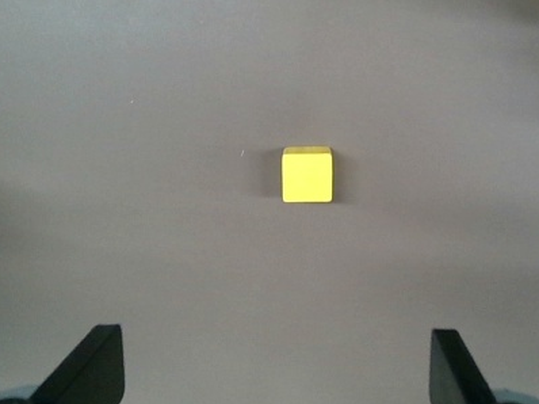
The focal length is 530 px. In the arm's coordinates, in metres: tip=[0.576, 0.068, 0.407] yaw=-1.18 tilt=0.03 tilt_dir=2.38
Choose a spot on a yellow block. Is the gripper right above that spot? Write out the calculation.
Yellow block: pixel (306, 176)
Where the gripper would land: (310, 165)
Error right in the picture ≈ -0.005 m
Error up in the picture ≈ -0.011 m
Picture right, in the arm's axes = (cos(yaw), sin(yaw)) = (cos(-1.18), sin(-1.18)) = (0.381, -0.925)
Picture up, in the arm's axes = (-sin(yaw), cos(yaw)) = (0.925, 0.381)
Move = error right × picture right + error up × picture up = -0.005 × (0.381, -0.925) + (-0.011) × (0.925, 0.381) = (-0.012, 0.000) m
New position = tip + move = (0.576, 0.068) + (-0.012, 0.000) = (0.564, 0.068) m
Length of the move = √((-0.012)² + 0.000²) = 0.012 m
Lined up (within 0.02 m)? 0.012 < 0.02, so yes
